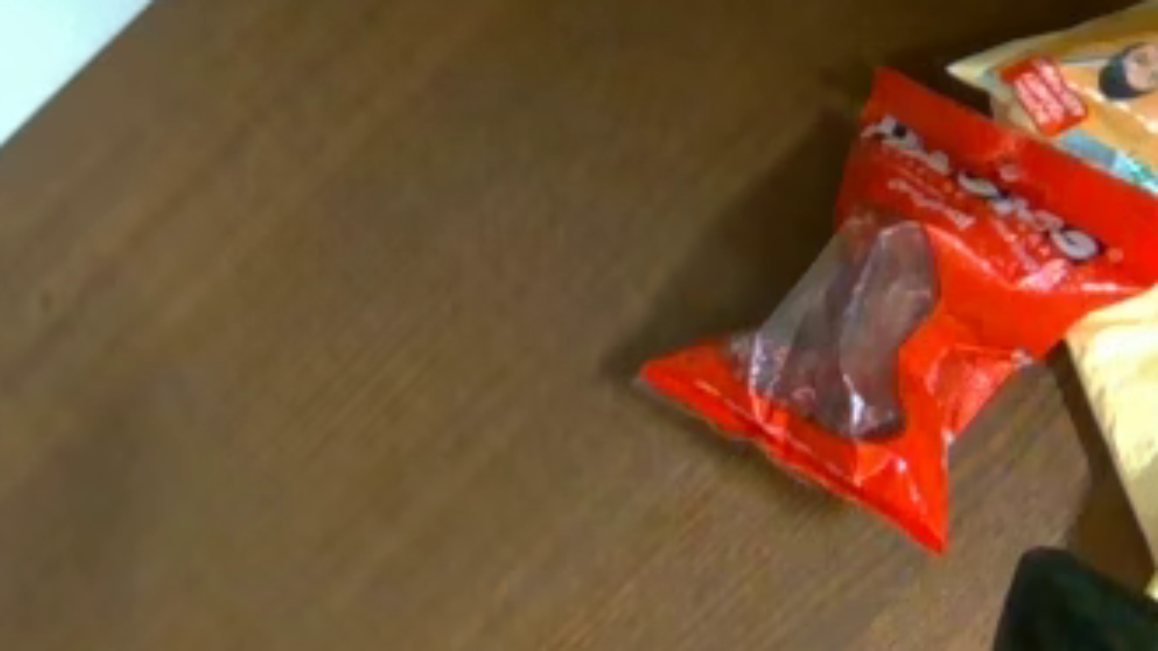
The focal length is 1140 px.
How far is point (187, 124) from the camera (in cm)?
53.2
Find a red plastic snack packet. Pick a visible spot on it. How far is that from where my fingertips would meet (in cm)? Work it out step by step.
Where the fingertips would meet: pixel (438, 606), depth ≈ 9.5 cm
Red plastic snack packet: pixel (998, 239), depth ≈ 35.9 cm
Ahead = object depth - fingertip depth = 35.9 - 9.5 = 26.4 cm
Right of the fingertips ≈ 17.7 cm
Down from the fingertips ≈ -1.9 cm
Straight-line distance = √(ahead² + right² + down²) = √(26.4² + 17.7² + (-1.9)²) = 31.8 cm
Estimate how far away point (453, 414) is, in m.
0.441
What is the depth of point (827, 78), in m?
0.455
